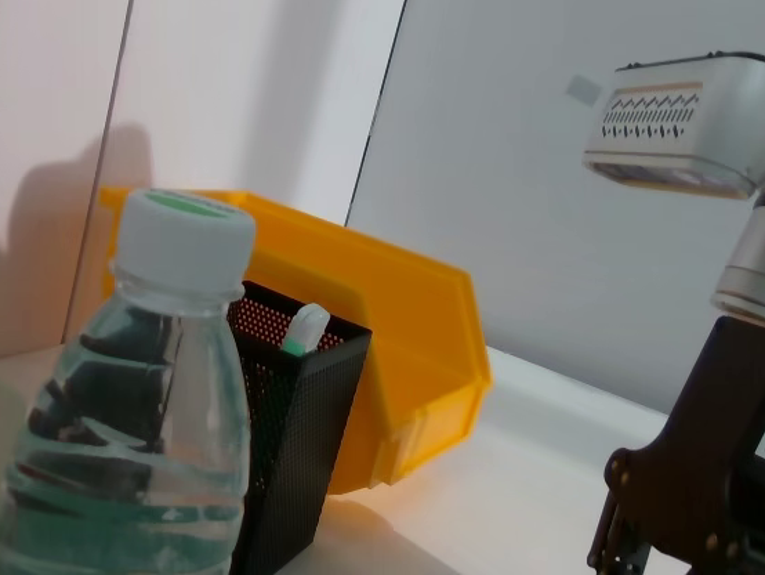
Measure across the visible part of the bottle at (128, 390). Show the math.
Actual size ~ 4.8 cm
Edge pixels: (50, 378), (247, 410)
Size in pixels = sqrt((247 - 50)**2 + (410 - 378)**2) = 200 px
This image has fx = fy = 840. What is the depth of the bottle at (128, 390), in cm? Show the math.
Distance = focal length * actual size / size in pixels = 840 * 4.8 / 200 = 20.2 cm
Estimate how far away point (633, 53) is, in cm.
77.8
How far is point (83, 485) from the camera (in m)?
0.19
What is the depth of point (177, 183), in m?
0.61
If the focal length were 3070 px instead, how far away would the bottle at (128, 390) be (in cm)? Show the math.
Distance = focal length * actual size / size in pixels = 3070 * 4.8 / 200 = 73.7 cm
